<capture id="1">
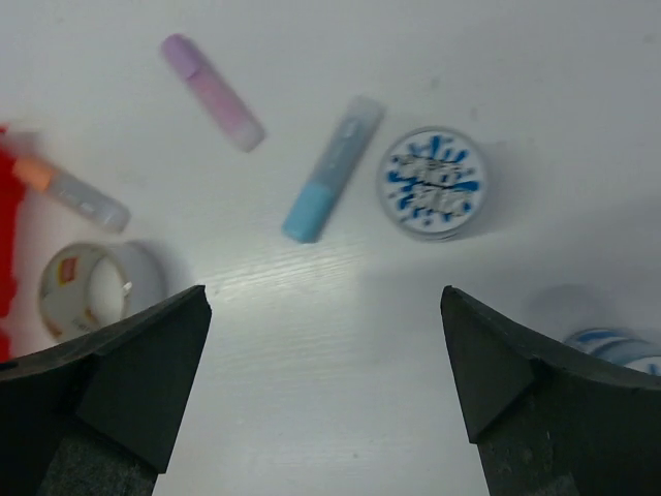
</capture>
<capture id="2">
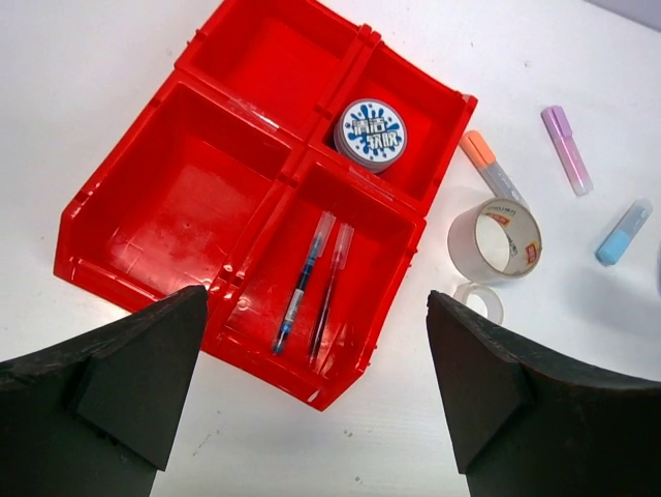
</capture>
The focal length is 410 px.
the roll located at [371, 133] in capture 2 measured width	6.3 cm.
